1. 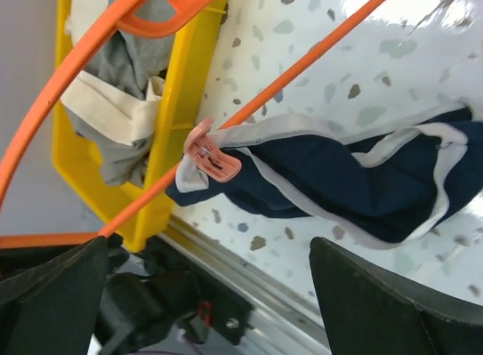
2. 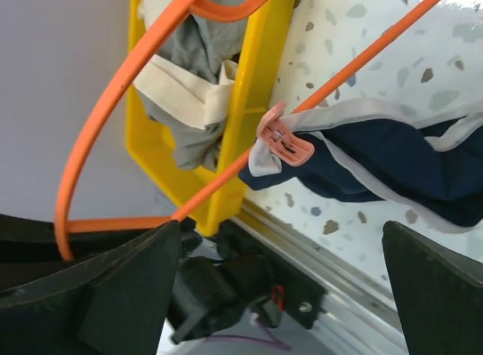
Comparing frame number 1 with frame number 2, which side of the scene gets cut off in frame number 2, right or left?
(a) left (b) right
(b)

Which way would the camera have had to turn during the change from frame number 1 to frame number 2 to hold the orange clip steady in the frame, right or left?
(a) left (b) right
(b)

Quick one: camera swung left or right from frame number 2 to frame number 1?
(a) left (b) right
(b)

